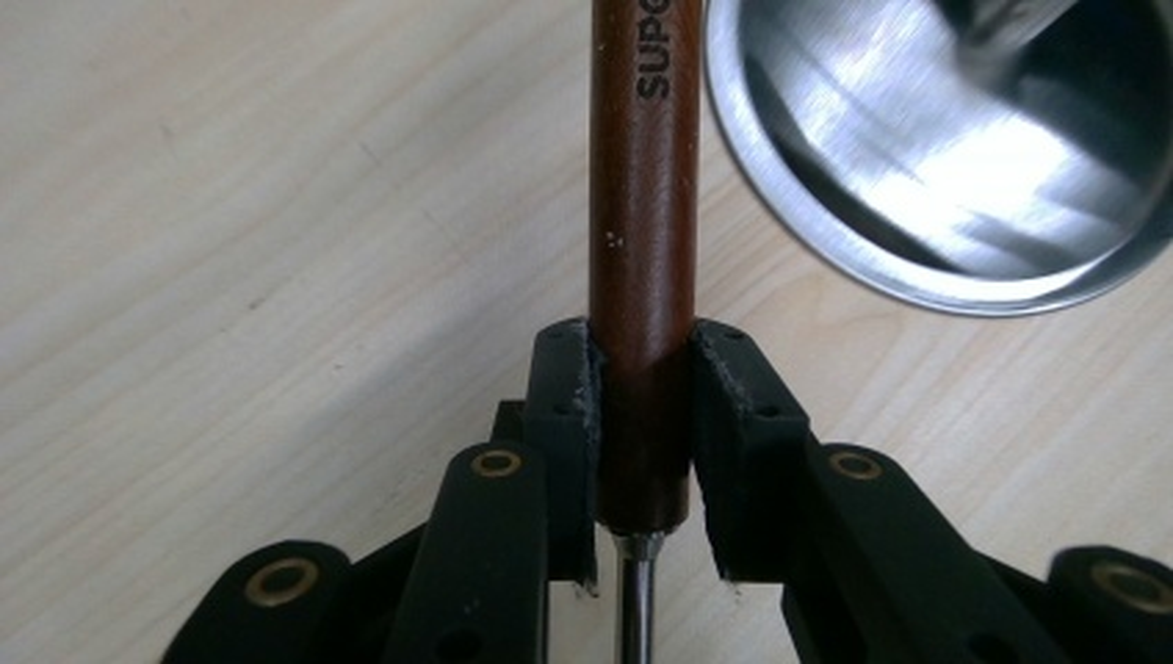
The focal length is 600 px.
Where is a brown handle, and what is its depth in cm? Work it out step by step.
Pixel: (645, 67)
Edges: (590, 263), (692, 266)
Size in the image = sqrt((692 - 590)**2 + (266 - 263)**2) = 102 px
Real size ~ 1.6 cm
Depth = focal length * real size / size in the image = 600 * 1.6 / 102 = 9.4 cm
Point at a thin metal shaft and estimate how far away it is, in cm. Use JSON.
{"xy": [637, 546], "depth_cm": 9.6}
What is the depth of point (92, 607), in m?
0.14
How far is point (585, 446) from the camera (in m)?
0.08
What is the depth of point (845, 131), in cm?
16.3
